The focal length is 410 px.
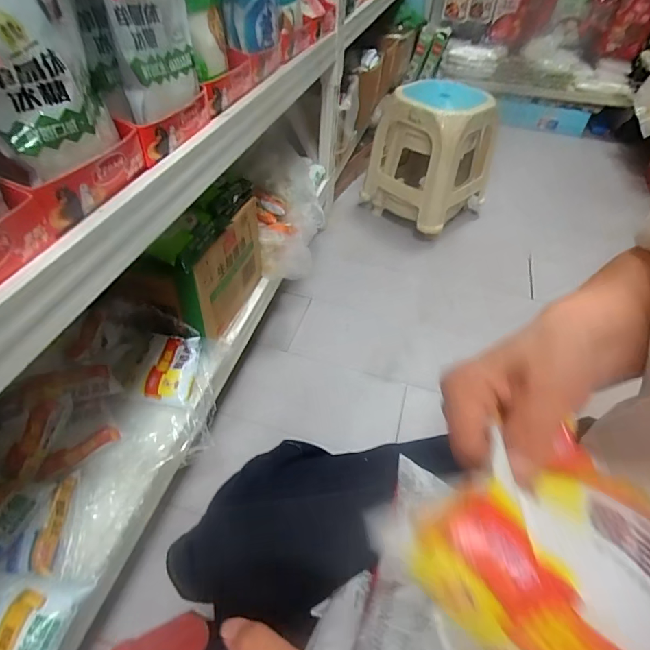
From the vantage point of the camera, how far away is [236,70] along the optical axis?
584 mm

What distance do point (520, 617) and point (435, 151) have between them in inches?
47.83

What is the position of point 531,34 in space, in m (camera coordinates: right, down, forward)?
(1.038, -1.458, 2.053)

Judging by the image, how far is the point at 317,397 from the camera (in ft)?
3.154

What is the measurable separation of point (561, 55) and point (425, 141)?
1428 millimetres

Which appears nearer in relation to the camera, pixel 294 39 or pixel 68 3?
pixel 68 3

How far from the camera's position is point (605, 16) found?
1960mm

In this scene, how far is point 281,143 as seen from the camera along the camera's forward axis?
116.2 cm

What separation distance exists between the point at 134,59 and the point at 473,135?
42.91 inches

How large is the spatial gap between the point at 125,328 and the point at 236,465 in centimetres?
34.4

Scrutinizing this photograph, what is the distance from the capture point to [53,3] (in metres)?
0.325

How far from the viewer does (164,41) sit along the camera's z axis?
454mm

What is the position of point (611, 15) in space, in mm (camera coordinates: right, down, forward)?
(1366, -1477, 1952)

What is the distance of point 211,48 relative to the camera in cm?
55.9

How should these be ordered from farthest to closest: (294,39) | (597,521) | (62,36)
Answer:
1. (294,39)
2. (62,36)
3. (597,521)

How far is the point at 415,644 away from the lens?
208 millimetres

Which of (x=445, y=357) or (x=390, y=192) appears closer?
(x=445, y=357)

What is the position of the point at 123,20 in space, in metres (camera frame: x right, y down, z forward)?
(-0.196, -0.296, 0.398)

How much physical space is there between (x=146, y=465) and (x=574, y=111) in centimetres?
258.9

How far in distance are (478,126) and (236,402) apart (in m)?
1.043

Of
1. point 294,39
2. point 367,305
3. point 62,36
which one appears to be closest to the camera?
point 62,36

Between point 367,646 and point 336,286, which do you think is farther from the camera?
point 336,286

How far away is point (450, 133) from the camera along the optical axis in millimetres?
1131
